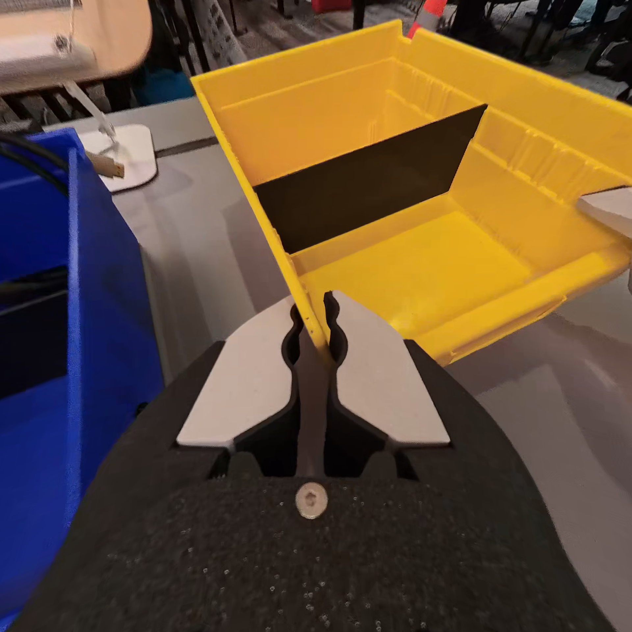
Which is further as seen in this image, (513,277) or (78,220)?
(513,277)

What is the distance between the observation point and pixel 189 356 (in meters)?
0.214

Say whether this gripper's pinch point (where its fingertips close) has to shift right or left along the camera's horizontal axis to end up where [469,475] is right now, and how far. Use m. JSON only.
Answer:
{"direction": "right", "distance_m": 0.034}

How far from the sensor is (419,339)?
141 mm

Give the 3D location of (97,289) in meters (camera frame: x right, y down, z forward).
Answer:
(-0.116, -0.014, 0.142)

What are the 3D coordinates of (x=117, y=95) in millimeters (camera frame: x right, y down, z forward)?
(-1153, -1279, 1536)

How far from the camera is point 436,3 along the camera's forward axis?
50.41 inches

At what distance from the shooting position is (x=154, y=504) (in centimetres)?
5.2

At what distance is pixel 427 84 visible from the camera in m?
0.249

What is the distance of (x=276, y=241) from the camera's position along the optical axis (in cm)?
13.2

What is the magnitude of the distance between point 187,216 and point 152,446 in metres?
0.302

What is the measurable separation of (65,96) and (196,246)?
6.079 ft

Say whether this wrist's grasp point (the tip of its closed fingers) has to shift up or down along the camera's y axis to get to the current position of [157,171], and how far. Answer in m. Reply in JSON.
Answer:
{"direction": "up", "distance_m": 0.182}

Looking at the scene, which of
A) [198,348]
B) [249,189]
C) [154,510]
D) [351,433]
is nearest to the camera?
[154,510]

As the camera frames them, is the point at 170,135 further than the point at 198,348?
Yes

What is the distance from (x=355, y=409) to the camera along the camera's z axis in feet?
0.229

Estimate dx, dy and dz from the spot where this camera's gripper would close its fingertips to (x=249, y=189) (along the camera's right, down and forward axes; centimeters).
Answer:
(-3.6, -6.0, 0.5)

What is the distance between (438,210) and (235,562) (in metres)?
0.293

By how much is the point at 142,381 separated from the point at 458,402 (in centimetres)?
16.9

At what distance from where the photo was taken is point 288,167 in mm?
308

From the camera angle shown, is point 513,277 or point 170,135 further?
point 170,135

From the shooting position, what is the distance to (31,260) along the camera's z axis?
25.4 cm

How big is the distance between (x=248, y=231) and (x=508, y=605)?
11.82 inches

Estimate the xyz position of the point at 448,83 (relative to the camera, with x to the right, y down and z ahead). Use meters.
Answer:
(0.116, -0.203, 0.232)

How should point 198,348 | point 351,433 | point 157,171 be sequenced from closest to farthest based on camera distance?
point 351,433 → point 198,348 → point 157,171

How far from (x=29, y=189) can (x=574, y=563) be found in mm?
450

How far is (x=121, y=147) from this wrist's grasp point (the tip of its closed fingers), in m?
0.427
